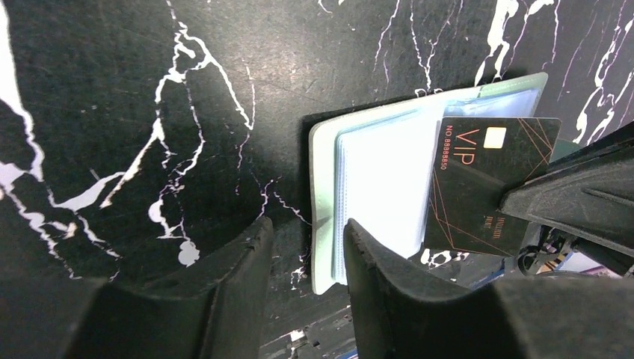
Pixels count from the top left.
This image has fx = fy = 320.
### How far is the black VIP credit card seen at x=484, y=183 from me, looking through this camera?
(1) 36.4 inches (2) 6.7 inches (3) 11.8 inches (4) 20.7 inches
2

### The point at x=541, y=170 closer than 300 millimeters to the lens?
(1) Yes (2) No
1

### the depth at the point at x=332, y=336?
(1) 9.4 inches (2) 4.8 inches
1

